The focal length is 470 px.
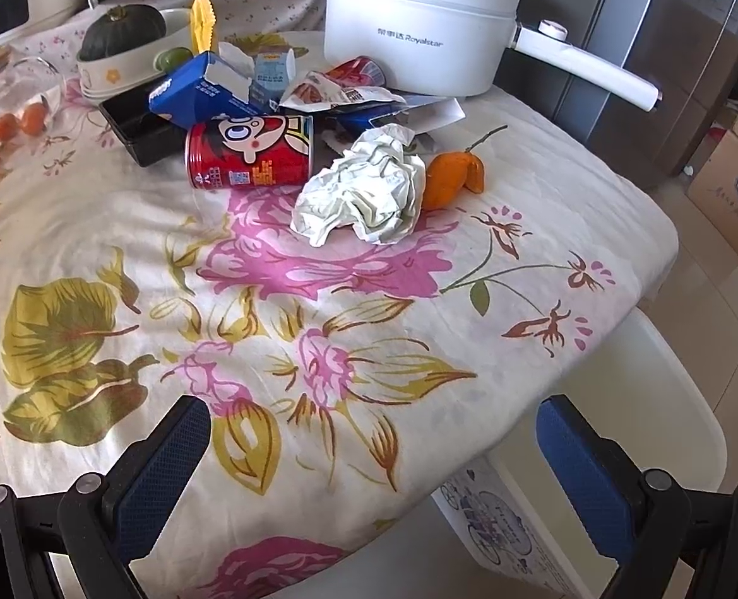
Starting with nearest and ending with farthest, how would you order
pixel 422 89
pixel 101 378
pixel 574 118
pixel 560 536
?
pixel 101 378, pixel 560 536, pixel 422 89, pixel 574 118

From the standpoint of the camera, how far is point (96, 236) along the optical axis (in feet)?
0.78

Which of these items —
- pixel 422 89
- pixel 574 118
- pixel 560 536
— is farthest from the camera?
pixel 574 118

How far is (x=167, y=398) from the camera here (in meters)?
0.19

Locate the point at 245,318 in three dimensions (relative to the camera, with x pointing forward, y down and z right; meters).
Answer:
(0.215, 0.011, -0.070)

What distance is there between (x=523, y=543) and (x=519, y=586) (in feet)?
0.84

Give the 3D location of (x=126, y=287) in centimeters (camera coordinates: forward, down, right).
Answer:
(21.9, -0.6, -15.7)

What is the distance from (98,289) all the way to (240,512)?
0.17 m

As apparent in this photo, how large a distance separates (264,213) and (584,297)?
0.23 meters

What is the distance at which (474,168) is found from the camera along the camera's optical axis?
27.8 centimetres

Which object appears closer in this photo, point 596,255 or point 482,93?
point 596,255

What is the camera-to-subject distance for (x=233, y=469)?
17.2 centimetres

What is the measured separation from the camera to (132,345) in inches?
7.83

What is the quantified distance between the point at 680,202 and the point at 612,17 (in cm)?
92.0

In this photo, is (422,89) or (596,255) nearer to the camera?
(596,255)

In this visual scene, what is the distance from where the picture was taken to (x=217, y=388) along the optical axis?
0.20m

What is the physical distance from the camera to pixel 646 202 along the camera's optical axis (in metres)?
0.34

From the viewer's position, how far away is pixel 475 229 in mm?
271

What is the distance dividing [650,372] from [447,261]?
0.851 feet

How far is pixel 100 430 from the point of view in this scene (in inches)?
6.55

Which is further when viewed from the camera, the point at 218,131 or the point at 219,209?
the point at 219,209

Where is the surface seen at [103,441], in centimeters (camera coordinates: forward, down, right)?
(16.4, 7.6, -14.2)

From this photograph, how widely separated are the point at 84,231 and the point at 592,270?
38.9cm
